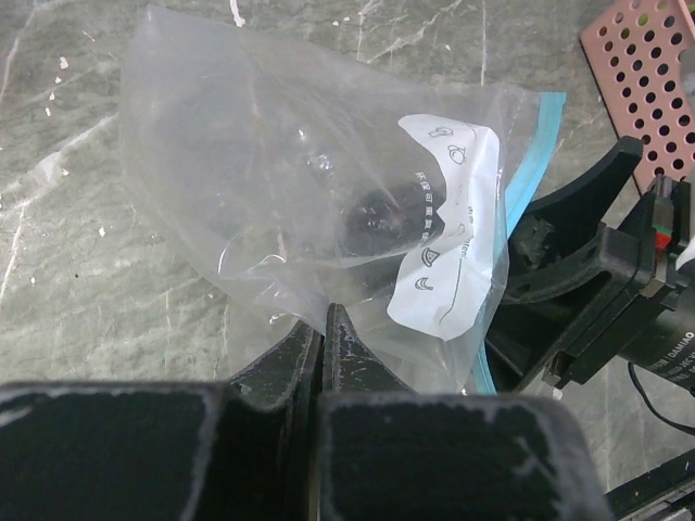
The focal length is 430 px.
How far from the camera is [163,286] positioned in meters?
0.223

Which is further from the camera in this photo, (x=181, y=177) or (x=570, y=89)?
(x=570, y=89)

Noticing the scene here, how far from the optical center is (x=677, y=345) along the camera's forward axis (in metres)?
0.172

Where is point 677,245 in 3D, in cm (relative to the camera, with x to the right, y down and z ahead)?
(12.1, -0.6, 15.3)

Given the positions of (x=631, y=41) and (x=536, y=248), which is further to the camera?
(x=631, y=41)

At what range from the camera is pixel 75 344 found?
0.666ft

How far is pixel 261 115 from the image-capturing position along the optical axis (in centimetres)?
23.9

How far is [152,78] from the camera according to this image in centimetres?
23.0

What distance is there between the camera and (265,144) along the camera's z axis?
9.31 inches

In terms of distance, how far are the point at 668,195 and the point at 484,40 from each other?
0.233m

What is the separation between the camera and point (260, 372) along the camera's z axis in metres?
0.086

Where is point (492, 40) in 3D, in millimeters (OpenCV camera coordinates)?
(122, -186, 351)

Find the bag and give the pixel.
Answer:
(283, 185)

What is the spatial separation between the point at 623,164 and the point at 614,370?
0.616 ft

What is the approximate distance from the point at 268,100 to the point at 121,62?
0.087m

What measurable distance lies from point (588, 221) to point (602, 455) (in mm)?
182

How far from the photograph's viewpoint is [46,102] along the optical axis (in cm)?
22.2

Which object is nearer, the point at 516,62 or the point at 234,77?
the point at 234,77
